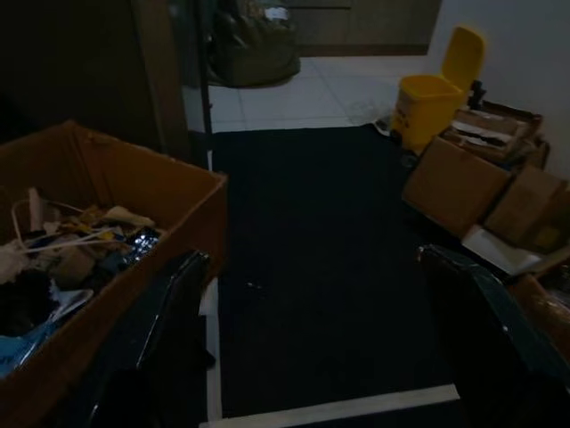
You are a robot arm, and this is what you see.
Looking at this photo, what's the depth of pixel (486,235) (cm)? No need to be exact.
107 centimeters
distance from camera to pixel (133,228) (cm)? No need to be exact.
64 centimeters
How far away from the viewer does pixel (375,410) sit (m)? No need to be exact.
0.81 meters
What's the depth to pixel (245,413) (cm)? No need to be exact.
79 centimeters
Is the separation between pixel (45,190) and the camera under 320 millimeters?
No
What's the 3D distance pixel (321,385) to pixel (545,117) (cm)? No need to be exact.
106 centimeters
